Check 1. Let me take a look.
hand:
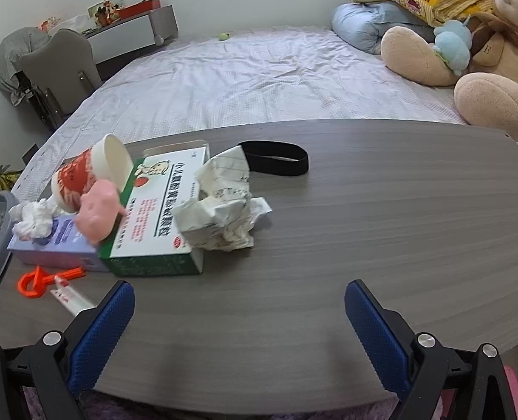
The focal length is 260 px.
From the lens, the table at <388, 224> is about 20.6cm away.
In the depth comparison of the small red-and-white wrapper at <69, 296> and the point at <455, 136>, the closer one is the small red-and-white wrapper at <69, 296>.
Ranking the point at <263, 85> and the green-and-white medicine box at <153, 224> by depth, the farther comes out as the point at <263, 85>.
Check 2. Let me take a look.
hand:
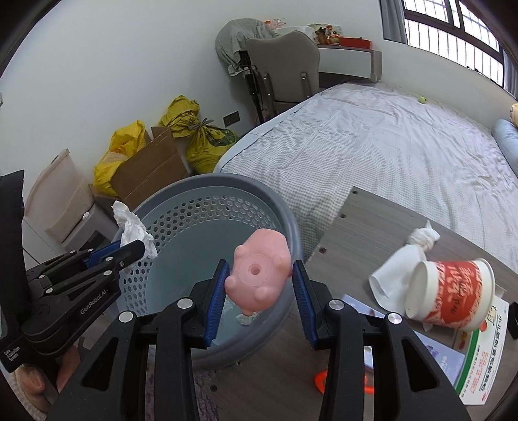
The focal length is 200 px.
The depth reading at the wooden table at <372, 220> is 22.0cm.
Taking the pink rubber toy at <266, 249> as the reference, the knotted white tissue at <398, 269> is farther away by 4.7cm.
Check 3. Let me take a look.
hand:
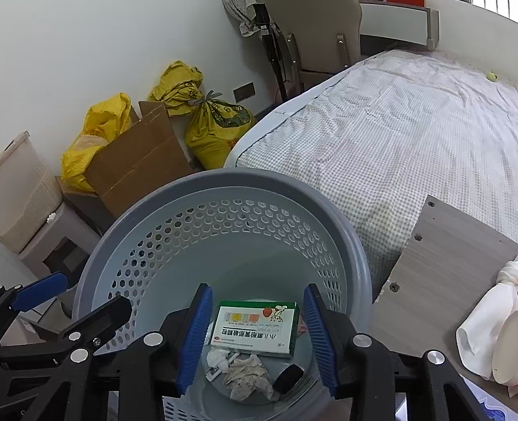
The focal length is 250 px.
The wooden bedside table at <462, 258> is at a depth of 16.9cm.
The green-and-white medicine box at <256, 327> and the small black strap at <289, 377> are 9.2cm apart.
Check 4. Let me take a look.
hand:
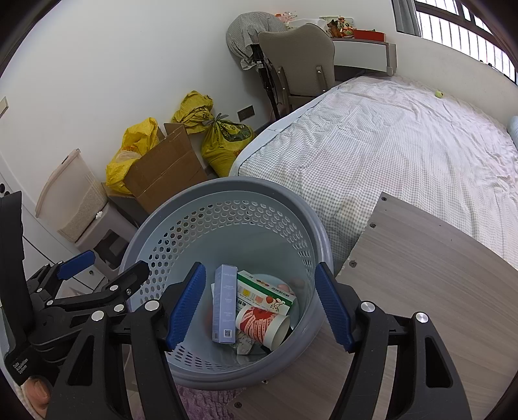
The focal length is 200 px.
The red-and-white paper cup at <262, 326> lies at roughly 29.3cm from the camera.
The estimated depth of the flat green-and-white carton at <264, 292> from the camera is 35.6cm.
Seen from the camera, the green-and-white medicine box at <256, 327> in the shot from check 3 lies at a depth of 34.0cm.
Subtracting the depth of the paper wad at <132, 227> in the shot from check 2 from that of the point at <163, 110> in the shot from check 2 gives 83.9cm.
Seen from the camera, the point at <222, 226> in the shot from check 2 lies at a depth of 35.4cm.
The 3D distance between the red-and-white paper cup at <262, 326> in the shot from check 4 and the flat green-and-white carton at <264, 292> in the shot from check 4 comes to 7.4cm.
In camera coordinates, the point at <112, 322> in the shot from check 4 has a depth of 6.4cm.
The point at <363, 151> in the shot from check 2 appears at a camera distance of 46.4cm.
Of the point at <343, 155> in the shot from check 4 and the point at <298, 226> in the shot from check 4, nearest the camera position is the point at <298, 226> in the shot from check 4.
